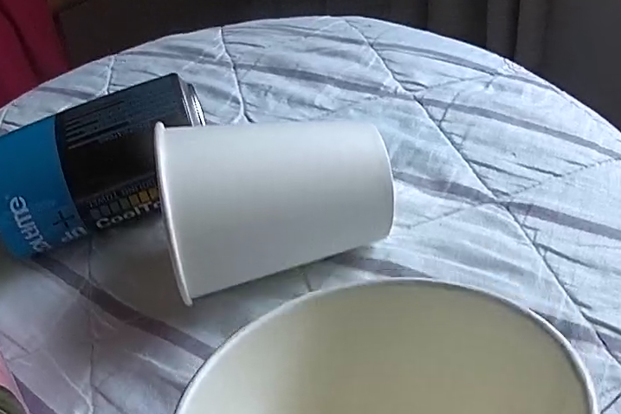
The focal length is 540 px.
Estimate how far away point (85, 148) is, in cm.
21.0
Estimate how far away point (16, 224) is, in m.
0.205
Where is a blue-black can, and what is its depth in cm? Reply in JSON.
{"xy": [75, 173], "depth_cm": 21.0}
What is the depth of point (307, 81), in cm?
33.1
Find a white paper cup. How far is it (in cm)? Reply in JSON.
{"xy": [258, 201], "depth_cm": 18.5}
